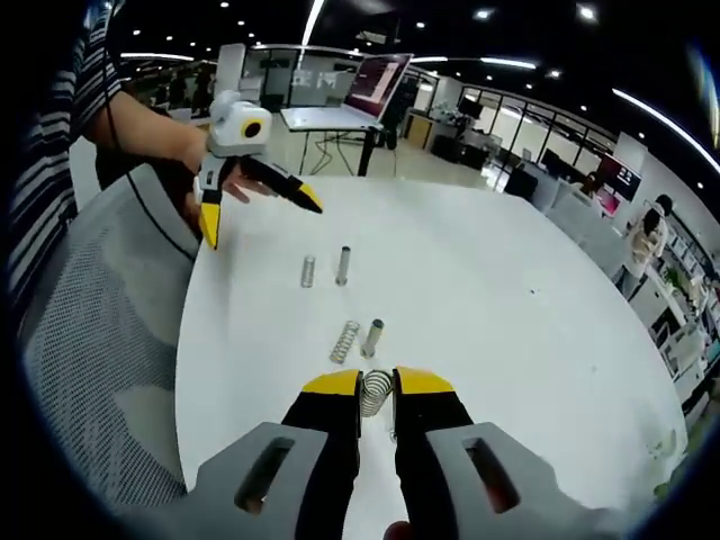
- Work out how much farther the spot at pixel x=335, y=207 lies from the camera than the spot at pixel x=314, y=316 does. (Unit: millimeters)
- 215 mm
- Can you tell if the spot at pixel x=414, y=124 is more than 2000 mm away from the camera? (Y/N)
- Y
- What's the additional depth of the spot at pixel x=433, y=116 compared with the spot at pixel x=206, y=309? (Unit: millimeters)
- 4153 mm
- What's the distance from my viewpoint to the spot at pixel x=285, y=371? (Unit: millimeters)
- 217 mm
- Any idea how far the spot at pixel x=433, y=116 is from the spot at pixel x=335, y=207? (Unit: millimeters)
- 5281 mm
- what depth is the spot at pixel x=552, y=181 at
(Unit: millimeters)
- 2941 mm
